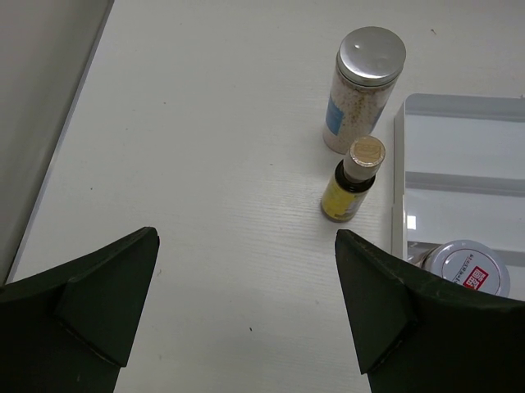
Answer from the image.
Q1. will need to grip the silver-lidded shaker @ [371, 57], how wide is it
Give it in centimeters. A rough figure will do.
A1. Somewhere near 6 cm.

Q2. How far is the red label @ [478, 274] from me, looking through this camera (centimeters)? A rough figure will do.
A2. It's about 26 cm away.

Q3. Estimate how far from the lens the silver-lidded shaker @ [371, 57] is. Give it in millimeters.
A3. Approximately 276 mm.

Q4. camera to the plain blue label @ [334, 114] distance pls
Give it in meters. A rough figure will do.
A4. About 0.35 m from the camera.

